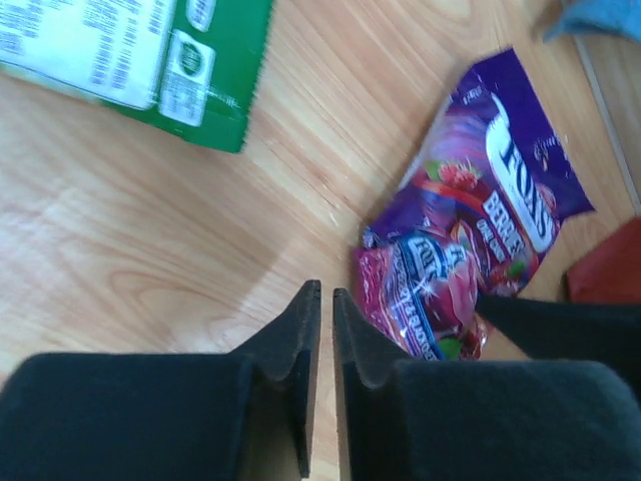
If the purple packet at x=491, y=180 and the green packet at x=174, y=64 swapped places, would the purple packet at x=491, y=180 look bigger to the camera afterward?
Yes.
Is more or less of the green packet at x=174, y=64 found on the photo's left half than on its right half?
More.
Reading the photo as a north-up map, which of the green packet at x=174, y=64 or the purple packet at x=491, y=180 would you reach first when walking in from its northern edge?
The green packet.
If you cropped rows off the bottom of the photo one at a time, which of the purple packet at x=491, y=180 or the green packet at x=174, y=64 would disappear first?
The purple packet.
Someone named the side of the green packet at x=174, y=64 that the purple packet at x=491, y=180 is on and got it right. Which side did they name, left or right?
Right.
